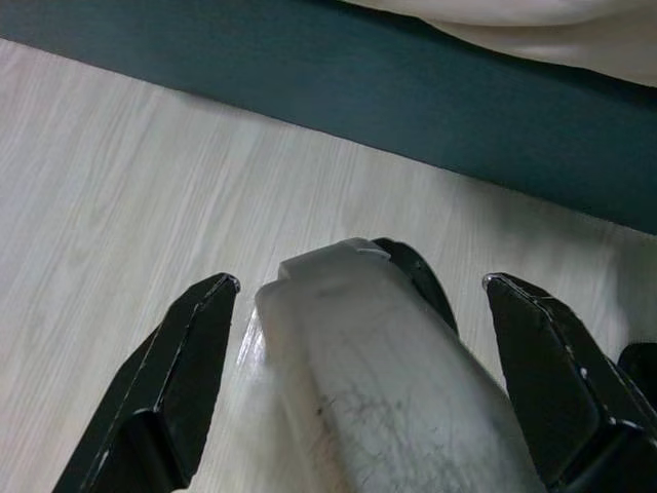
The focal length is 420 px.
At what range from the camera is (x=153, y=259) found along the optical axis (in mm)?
445

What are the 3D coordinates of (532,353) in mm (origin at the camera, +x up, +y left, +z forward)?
(-23, -41, 86)

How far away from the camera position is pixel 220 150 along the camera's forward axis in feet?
1.564

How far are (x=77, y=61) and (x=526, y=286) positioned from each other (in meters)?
0.560

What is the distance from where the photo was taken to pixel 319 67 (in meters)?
0.379

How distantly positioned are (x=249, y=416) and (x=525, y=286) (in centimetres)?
39.4

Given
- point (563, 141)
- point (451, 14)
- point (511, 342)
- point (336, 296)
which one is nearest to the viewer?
point (511, 342)

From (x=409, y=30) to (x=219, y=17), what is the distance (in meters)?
0.159

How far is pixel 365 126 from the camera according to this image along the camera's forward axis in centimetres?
45.9

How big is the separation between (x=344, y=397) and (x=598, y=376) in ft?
0.204

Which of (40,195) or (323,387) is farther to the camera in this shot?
(40,195)

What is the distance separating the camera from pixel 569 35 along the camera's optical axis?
26.5 cm

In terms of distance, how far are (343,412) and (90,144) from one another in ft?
1.554

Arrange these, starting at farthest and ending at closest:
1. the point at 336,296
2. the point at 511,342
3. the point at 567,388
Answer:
the point at 336,296, the point at 511,342, the point at 567,388

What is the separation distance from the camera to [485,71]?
1.059 feet

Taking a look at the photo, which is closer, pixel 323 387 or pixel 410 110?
pixel 323 387

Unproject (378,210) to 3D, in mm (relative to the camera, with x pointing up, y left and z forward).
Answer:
(40, -52, 480)

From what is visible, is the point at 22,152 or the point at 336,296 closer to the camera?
the point at 336,296

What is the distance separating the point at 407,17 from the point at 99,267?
37.9 cm

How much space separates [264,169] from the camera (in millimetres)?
477

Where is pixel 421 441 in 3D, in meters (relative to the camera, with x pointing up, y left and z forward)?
(-0.048, -0.022, 0.102)

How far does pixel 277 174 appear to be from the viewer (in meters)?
0.477

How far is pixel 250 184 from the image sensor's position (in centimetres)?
47.1
